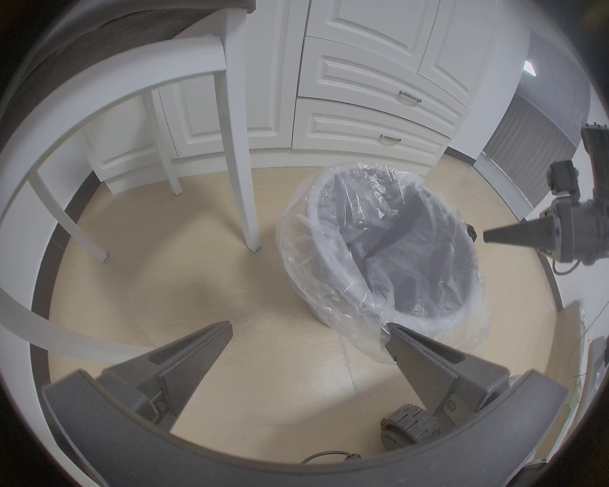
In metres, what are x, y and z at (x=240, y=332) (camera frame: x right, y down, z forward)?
(-0.126, 0.173, 0.288)

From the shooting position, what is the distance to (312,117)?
452 mm

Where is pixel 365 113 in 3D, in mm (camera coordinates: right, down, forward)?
(213, -458, 459)

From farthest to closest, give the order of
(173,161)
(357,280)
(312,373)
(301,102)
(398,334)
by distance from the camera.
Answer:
(173,161)
(301,102)
(312,373)
(357,280)
(398,334)

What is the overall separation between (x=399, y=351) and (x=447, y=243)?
204mm

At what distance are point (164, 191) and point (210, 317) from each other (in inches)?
19.73

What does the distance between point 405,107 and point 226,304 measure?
83.8 centimetres

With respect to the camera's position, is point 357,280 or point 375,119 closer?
point 357,280

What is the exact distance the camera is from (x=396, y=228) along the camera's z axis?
0.24m

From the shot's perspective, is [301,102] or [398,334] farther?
[301,102]

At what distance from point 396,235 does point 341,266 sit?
0.17 meters

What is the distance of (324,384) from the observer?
9.94 inches

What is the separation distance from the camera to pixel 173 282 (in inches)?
12.43

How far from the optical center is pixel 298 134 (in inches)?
19.66

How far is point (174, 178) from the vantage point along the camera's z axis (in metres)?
0.42

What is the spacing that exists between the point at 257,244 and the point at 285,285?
4.47 inches

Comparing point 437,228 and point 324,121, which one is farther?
point 324,121

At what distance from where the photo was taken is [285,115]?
0.43 metres

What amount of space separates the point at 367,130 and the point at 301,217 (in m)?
0.60

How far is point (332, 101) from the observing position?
16.26 inches

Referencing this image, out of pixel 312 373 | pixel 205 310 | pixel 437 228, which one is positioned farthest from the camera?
pixel 205 310

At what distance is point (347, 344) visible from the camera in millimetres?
303

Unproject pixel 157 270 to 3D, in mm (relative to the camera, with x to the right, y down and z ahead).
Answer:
(-364, 66, 321)
